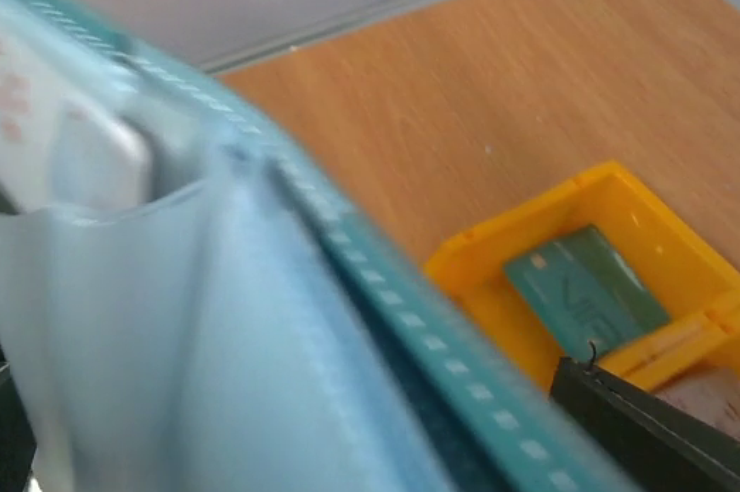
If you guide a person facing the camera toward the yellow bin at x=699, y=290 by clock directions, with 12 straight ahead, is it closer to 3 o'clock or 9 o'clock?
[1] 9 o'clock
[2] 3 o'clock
[1]
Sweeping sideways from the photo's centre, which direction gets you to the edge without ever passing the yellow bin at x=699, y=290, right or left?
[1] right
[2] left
[2]
